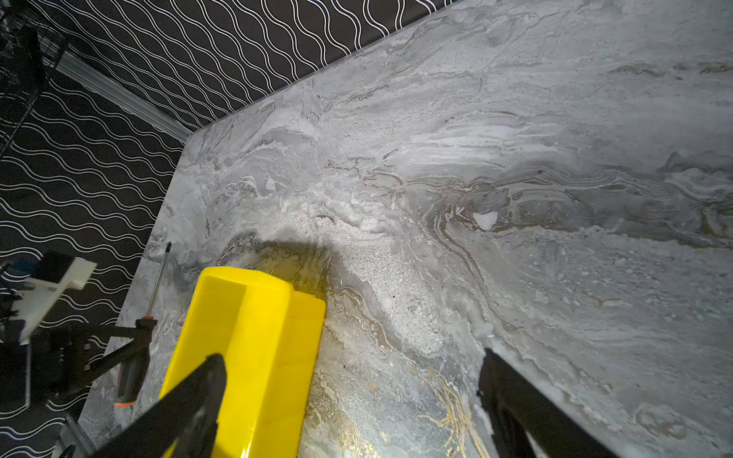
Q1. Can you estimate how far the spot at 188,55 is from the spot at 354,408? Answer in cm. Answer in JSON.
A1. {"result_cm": 72.1}

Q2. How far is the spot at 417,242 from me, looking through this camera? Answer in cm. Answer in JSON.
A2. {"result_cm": 27.6}

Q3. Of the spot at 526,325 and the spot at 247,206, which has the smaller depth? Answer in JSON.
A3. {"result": "spot at 526,325"}

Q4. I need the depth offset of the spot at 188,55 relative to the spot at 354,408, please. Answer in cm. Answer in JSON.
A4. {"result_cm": 32.1}

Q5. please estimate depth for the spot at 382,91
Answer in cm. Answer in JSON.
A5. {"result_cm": 38.3}

